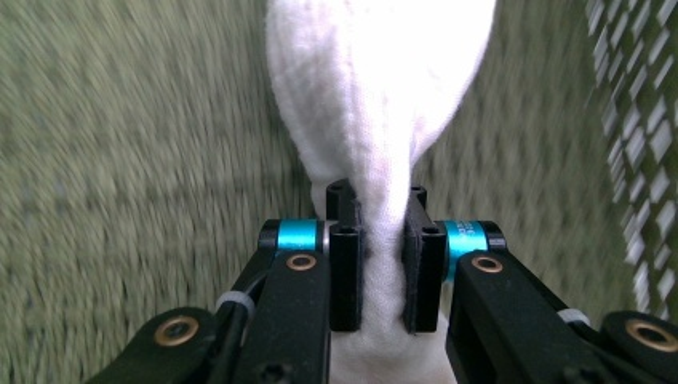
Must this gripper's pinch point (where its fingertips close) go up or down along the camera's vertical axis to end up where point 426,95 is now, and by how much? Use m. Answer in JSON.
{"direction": "up", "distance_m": 0.034}

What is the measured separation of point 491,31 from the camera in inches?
5.67

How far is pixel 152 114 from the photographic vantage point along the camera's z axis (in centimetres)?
12.7

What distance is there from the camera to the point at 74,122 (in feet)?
0.410

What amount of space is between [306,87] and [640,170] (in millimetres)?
132

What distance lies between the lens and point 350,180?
0.095 meters

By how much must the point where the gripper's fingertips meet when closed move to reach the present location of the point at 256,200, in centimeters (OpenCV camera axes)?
(-4.0, -0.4, 1.5)

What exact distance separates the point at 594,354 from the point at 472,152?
0.095m

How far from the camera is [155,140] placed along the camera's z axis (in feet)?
0.415

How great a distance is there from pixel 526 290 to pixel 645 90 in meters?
0.116

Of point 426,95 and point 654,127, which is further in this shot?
point 654,127

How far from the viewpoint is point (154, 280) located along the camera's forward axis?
0.404ft

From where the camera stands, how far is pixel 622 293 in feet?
0.457

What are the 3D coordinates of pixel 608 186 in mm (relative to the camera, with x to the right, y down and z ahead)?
(111, -2, 142)

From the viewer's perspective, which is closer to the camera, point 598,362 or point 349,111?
point 598,362

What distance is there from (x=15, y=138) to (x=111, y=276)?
0.060 metres

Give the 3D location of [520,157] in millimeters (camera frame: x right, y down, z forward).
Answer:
(74, -14, 140)

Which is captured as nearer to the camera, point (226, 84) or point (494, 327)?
point (494, 327)

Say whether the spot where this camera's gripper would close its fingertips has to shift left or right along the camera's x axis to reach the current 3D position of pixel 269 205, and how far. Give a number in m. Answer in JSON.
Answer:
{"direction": "left", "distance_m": 0.035}

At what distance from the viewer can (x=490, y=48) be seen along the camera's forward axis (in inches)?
5.64

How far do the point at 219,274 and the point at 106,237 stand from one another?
1.66 inches

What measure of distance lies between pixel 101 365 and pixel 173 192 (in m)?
0.064

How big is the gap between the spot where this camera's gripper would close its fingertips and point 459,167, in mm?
48

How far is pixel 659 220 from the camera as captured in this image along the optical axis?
5.02 inches

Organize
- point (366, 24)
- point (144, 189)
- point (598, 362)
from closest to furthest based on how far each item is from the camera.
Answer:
point (598, 362) → point (366, 24) → point (144, 189)

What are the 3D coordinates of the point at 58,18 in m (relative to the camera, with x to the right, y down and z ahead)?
(-0.103, -0.064, 0.126)

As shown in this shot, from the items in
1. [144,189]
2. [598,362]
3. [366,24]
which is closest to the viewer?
[598,362]
